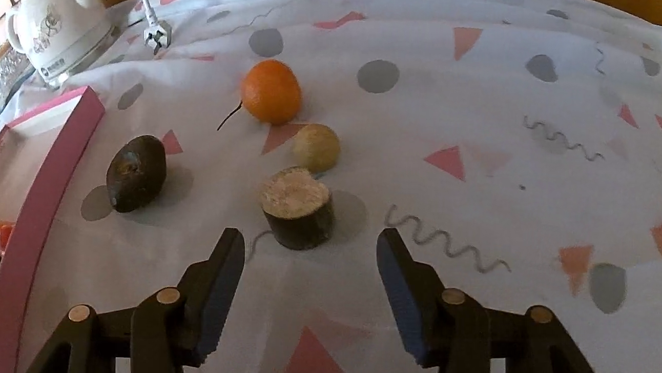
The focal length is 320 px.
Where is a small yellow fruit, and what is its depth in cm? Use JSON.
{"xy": [315, 142], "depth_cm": 16.6}
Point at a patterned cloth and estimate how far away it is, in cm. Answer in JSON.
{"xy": [540, 140], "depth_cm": 16.2}
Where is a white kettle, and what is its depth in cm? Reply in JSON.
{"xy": [59, 24], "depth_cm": 30.5}
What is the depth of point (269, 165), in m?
0.18
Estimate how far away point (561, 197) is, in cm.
13.5
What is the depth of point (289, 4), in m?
0.32
